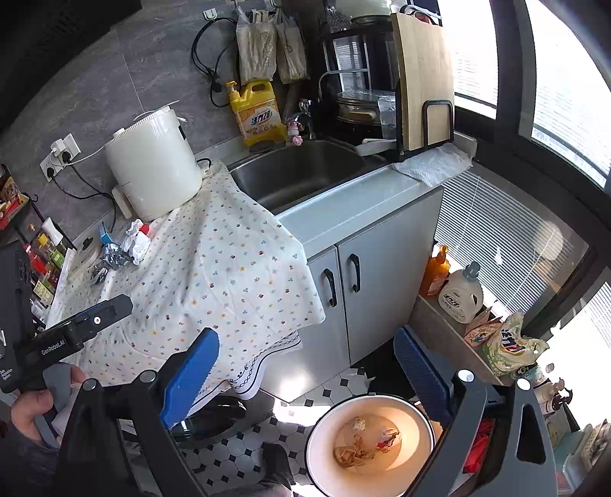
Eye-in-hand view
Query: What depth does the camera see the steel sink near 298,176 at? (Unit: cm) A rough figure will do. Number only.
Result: 72
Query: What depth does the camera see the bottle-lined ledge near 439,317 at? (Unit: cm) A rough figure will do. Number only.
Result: 76
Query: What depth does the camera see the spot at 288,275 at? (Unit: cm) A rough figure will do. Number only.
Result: 36
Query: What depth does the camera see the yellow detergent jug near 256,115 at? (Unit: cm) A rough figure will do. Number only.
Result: 63
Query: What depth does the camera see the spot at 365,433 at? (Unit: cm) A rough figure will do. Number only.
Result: 49
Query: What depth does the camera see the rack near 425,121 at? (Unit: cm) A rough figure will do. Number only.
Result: 37
